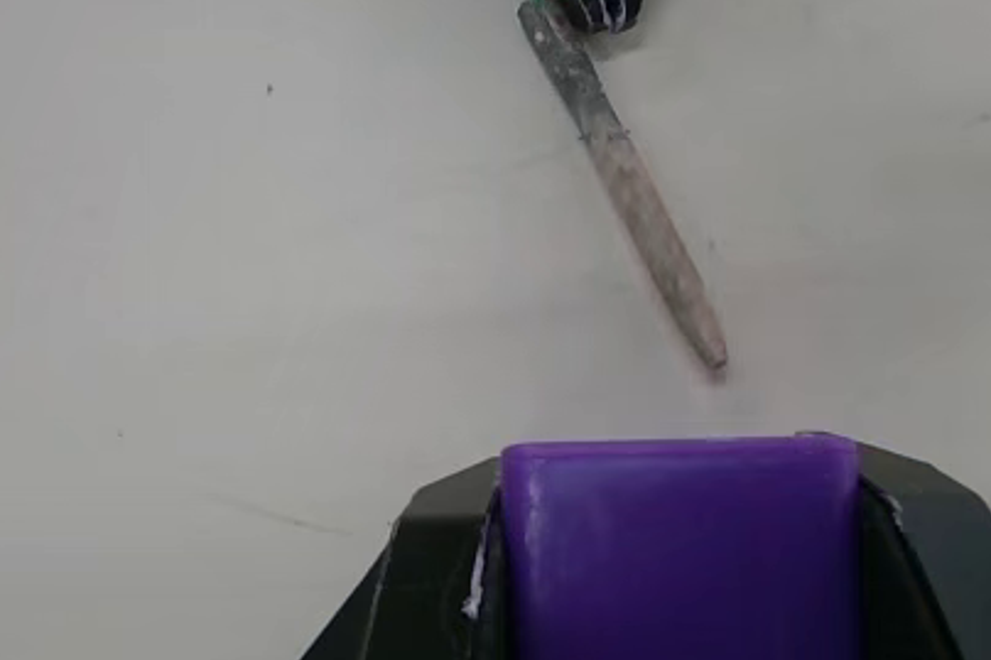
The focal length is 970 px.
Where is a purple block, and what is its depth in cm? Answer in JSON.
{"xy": [680, 572], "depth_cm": 7.7}
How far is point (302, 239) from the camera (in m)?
0.12
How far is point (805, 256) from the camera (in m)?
0.11
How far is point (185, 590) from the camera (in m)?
0.10
